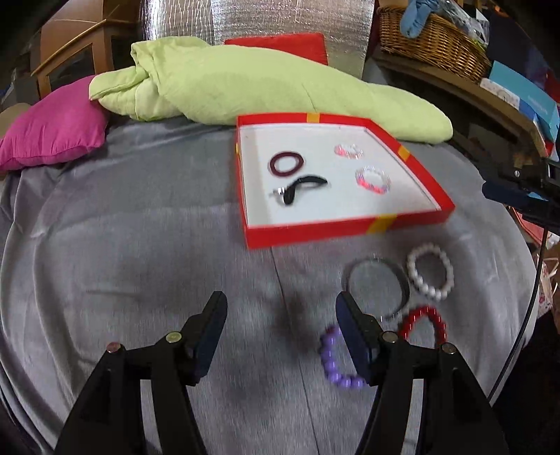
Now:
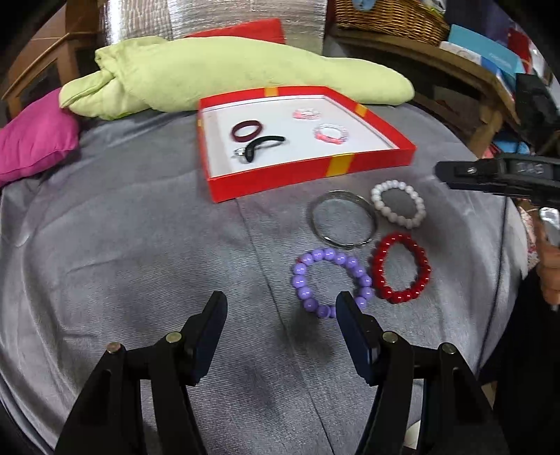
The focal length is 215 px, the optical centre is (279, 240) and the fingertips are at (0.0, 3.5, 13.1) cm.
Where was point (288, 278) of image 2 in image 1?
[316, 347]
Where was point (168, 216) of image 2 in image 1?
[197, 256]
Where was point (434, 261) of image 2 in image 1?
[452, 336]
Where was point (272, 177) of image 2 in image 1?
[313, 233]
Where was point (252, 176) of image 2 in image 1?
[292, 230]
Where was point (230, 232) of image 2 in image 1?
[263, 289]
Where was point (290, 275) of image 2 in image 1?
[319, 345]
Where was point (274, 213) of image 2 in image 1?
[309, 272]
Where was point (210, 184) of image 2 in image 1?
[248, 233]
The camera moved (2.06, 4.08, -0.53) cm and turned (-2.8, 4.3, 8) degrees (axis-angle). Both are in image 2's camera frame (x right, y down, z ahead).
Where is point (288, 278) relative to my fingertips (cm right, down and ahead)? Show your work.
Match in image 1: (316, 347)
Lens distortion: too large to triangulate
Estimated depth ≈ 15.5 cm
Right of the camera = (x - centre x) * depth / focal length = (288 - 279) * 15.5 / 215 = 0.6 cm
Down from the camera = (y - centre y) * depth / focal length = (278 - 240) * 15.5 / 215 = 2.7 cm
From the fingertips = (right, down, depth) - fingertips = (0.6, 2.7, 15.5) - (0.0, 3.5, 13.1) = (0.6, -0.8, 2.4) cm
If I closed now, would that point be between the fingertips? no
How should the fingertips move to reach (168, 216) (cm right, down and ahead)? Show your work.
Match in image 1: (197, 256)
Lens distortion: too large to triangulate
Estimated depth ≈ 19.0 cm
Right of the camera ≈ -10.8 cm
Down from the camera ≈ -2.3 cm
From the fingertips = (right, down, depth) - fingertips = (-10.8, -2.3, 19.0) - (0.0, 3.5, 13.1) = (-10.8, -5.8, 5.9) cm
If I closed now, would that point be between the fingertips? no
